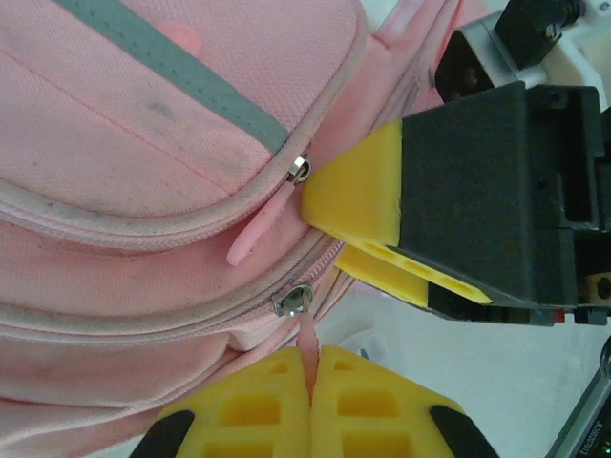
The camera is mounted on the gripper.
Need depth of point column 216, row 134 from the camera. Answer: 10.5 cm
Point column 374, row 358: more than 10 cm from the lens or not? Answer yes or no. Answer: yes
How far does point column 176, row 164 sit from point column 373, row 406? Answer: 7.5 cm
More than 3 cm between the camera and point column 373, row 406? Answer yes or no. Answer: yes
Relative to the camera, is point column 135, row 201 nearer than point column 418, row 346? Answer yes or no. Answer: yes
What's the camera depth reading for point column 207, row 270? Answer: 11.8 cm
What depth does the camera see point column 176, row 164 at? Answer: 10.0 cm
